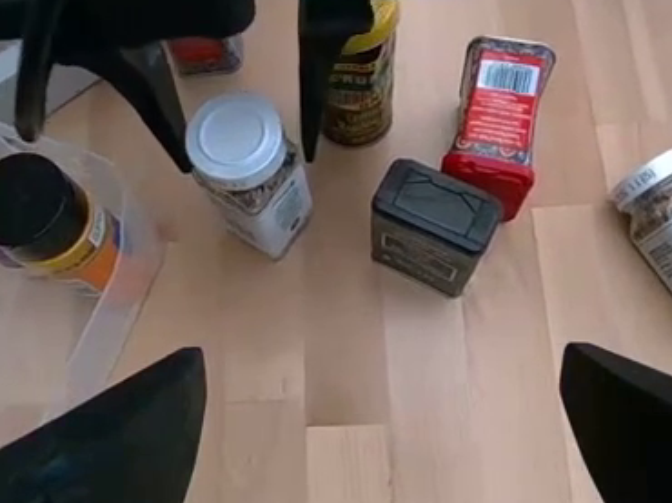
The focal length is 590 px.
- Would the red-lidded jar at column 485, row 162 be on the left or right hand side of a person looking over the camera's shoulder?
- Right
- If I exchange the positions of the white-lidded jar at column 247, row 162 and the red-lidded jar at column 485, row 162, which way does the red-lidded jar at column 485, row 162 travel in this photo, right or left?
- Left
